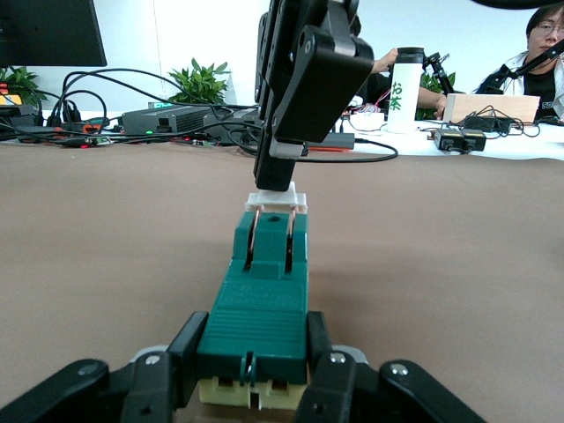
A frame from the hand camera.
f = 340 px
How far back from the lens is point column 266, row 265? Use cm. Answer in JSON. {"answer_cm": 17.9}
How far back from the lens is point column 39, row 257? Use cm. Answer in JSON. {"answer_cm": 25.5}
How far back from the lens is point column 487, row 156? Use cm. Answer in JSON. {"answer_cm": 66.4}
